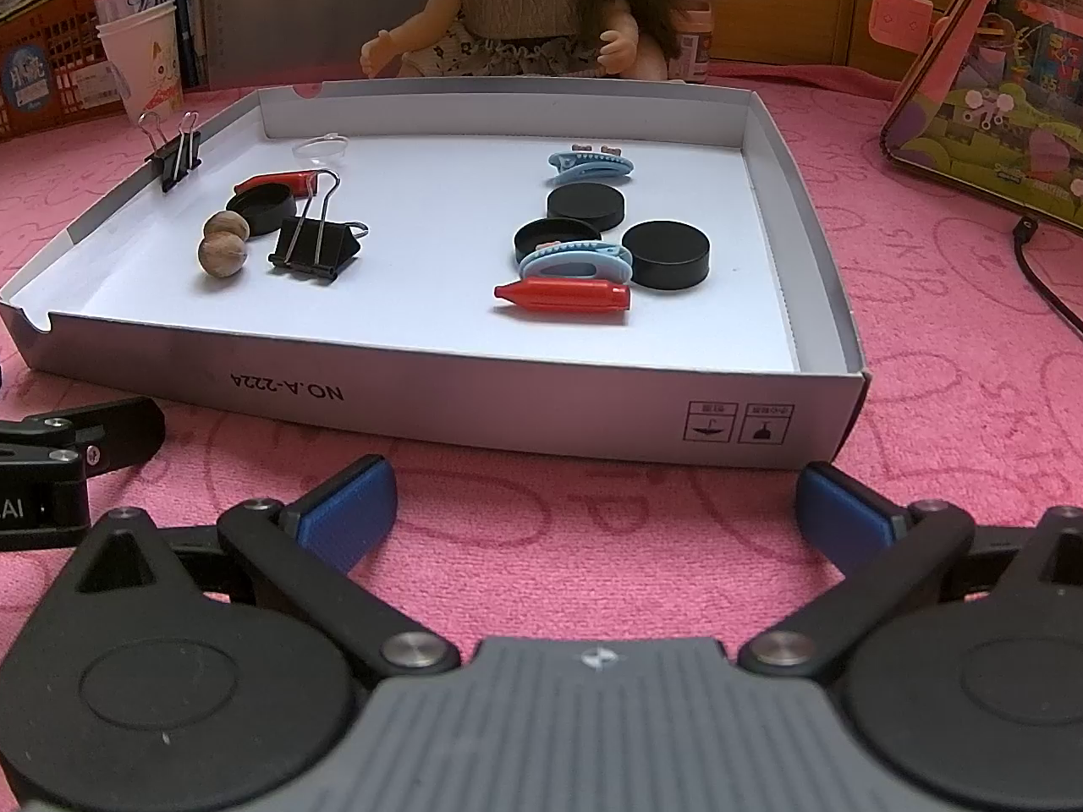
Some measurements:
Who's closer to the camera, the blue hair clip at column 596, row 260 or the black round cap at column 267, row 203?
the blue hair clip
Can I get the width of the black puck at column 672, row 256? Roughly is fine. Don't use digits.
twenty-eight millimetres
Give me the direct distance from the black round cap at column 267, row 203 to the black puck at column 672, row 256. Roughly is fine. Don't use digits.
one hundred eighty-nine millimetres
